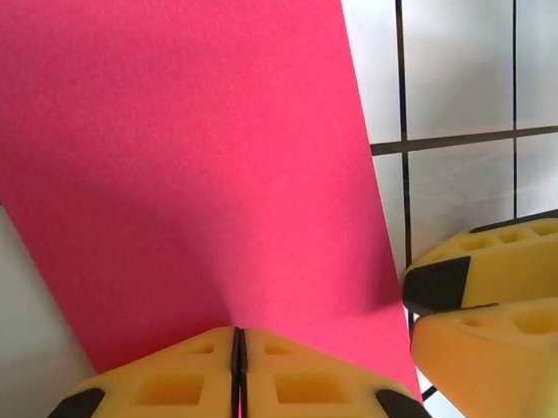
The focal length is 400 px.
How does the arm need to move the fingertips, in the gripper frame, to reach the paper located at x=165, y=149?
0.016 m left, 0.044 m up, 0.014 m forward.

